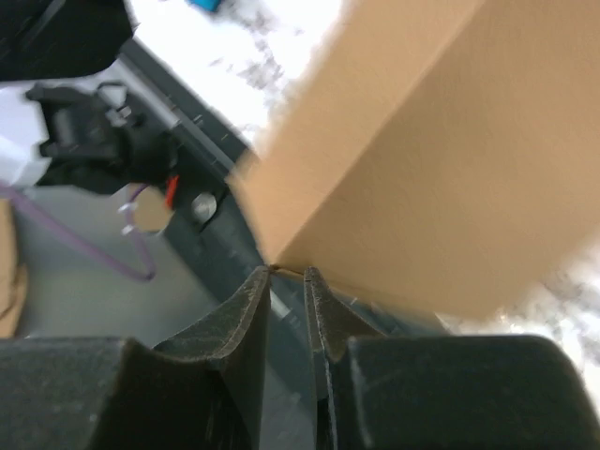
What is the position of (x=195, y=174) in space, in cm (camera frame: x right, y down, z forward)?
(-11.9, -5.8, 40.9)

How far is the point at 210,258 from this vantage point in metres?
0.41

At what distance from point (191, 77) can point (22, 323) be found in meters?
0.56

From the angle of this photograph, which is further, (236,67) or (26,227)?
(26,227)

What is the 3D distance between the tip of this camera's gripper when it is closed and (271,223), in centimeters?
2.2

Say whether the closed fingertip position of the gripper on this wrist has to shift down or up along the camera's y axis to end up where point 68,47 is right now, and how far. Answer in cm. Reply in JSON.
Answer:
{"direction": "up", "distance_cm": 11.0}

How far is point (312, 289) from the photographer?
116mm

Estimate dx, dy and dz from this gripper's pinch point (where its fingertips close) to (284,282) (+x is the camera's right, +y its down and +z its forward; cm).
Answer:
(-1.2, 3.5, 21.6)

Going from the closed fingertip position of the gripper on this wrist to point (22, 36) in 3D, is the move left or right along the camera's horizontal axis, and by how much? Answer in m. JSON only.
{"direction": "left", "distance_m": 0.126}

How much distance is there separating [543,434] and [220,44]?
426mm

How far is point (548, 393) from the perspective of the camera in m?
0.03

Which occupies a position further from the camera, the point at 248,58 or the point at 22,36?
the point at 248,58

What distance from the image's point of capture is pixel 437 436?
29 mm

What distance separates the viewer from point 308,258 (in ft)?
0.49

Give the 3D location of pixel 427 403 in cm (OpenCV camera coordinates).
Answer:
(1.0, 1.5, 3.0)

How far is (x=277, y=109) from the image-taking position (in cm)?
35.6

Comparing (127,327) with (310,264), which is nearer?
(310,264)

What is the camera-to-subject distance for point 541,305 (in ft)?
0.84

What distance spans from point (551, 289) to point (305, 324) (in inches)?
8.07

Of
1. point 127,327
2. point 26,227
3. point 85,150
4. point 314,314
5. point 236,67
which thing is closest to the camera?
point 314,314

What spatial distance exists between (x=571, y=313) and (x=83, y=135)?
0.40 m

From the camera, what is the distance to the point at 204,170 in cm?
40.0

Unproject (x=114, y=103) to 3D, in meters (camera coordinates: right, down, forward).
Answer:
(-0.233, -0.153, 0.453)

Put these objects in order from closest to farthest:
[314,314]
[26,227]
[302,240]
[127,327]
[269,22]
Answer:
[314,314] < [302,240] < [269,22] < [127,327] < [26,227]

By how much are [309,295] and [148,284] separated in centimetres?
41.7

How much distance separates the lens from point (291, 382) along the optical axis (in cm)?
36.9

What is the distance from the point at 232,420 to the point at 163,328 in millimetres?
436
